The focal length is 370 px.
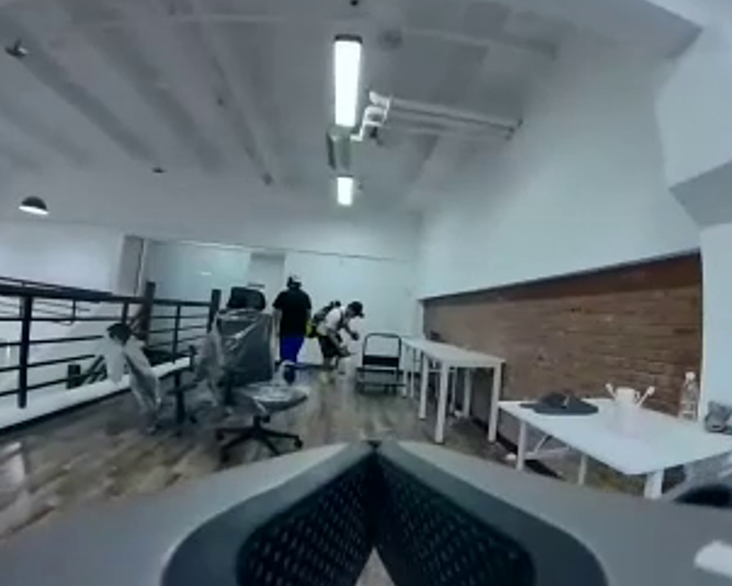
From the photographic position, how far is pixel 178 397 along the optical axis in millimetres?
2507

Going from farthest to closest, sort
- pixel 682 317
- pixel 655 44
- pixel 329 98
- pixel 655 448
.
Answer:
pixel 329 98 > pixel 682 317 > pixel 655 44 > pixel 655 448

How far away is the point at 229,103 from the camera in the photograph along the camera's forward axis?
3.722 meters

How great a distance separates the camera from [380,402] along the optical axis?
4.431 metres

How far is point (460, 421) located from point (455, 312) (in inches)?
58.00

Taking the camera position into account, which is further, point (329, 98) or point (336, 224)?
point (336, 224)

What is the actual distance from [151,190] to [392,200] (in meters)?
3.849

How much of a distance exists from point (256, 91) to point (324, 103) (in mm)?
768

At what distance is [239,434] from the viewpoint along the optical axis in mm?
2575

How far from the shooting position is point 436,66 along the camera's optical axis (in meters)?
2.735

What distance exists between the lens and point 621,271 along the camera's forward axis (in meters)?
1.754

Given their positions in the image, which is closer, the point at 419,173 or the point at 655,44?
the point at 655,44

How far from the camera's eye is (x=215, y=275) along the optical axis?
17.809ft

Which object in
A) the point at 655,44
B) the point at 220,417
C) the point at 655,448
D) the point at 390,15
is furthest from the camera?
the point at 220,417

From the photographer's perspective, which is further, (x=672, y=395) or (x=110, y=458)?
(x=110, y=458)

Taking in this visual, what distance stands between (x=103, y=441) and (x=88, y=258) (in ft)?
13.005

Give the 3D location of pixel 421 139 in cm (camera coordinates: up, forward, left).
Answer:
(174.7, 393.9, -64.0)

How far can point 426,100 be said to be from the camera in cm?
319.9

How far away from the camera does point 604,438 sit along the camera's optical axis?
96.7cm

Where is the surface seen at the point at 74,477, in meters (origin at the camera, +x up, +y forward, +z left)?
(-1.054, 1.623, 1.611)

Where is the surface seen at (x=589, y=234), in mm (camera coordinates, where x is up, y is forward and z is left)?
(320, 1885, -1278)

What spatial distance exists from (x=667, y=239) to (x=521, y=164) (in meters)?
1.636

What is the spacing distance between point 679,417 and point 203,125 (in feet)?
17.939
